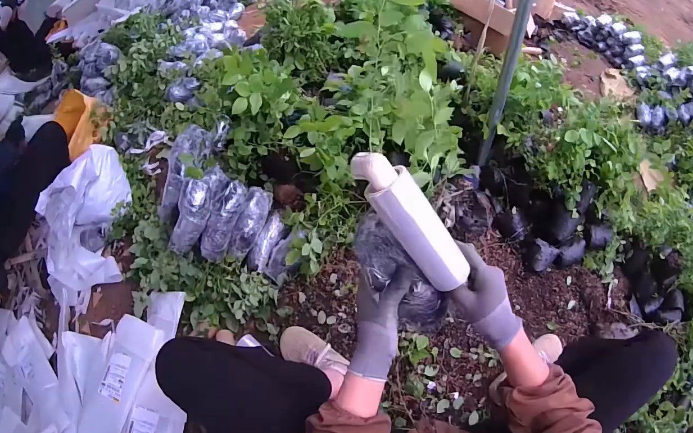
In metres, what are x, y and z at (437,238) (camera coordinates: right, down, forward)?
(0.100, 0.024, 0.369)

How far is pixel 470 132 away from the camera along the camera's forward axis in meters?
0.976

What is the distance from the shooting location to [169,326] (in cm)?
75.1

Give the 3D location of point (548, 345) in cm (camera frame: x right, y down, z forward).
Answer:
(51.0, 33.8, 73.5)

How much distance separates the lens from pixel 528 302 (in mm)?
822

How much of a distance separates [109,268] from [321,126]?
2.548ft

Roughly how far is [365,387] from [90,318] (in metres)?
0.942

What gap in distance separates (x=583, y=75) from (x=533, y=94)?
1.179 m

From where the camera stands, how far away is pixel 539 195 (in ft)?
2.940

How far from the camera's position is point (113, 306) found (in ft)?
2.676

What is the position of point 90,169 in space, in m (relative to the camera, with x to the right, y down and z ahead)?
(-0.779, -0.138, 0.825)

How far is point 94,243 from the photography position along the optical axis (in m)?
0.878

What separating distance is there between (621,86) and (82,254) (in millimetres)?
2543

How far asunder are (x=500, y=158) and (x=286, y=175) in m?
0.621

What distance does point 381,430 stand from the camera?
0.361 metres

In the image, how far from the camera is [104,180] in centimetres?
93.1

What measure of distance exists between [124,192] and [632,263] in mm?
1715

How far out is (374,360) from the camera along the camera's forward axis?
394 millimetres
